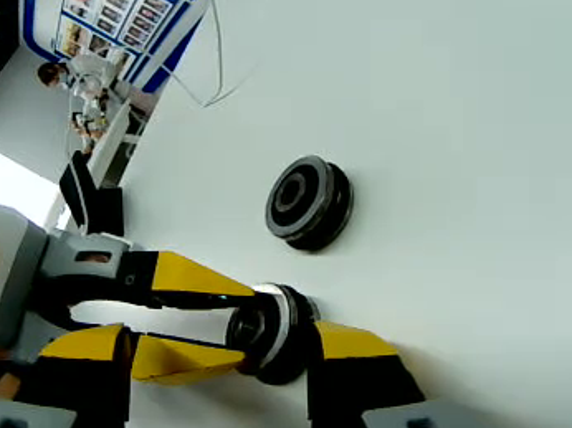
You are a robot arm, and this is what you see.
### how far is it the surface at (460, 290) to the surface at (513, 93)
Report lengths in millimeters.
73 millimeters.

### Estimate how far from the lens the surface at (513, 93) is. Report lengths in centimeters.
10.7 centimeters.

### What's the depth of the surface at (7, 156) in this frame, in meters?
3.134 meters.

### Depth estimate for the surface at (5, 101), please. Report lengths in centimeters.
307.1 centimeters.

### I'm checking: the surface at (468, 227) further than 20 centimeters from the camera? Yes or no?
No.

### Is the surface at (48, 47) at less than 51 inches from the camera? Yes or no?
No.

